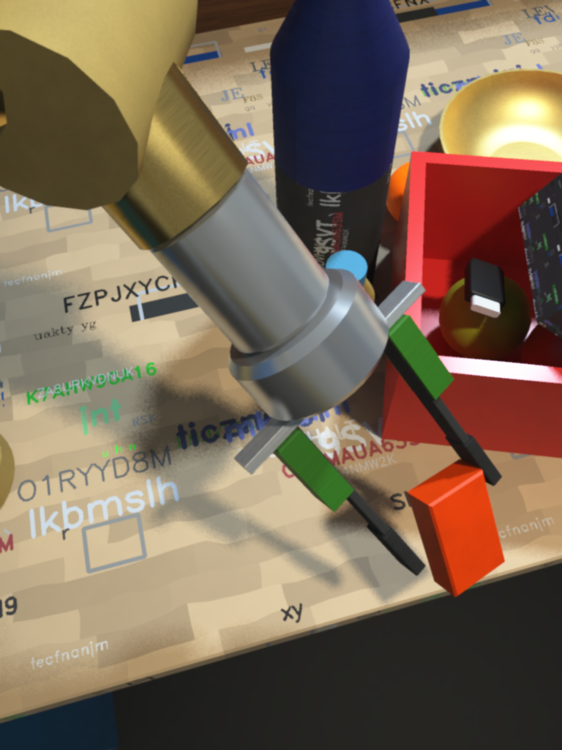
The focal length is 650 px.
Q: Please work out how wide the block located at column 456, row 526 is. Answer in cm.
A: 4.3 cm
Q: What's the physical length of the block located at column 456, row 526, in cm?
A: 7.0 cm
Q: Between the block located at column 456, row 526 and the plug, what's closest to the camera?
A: the block
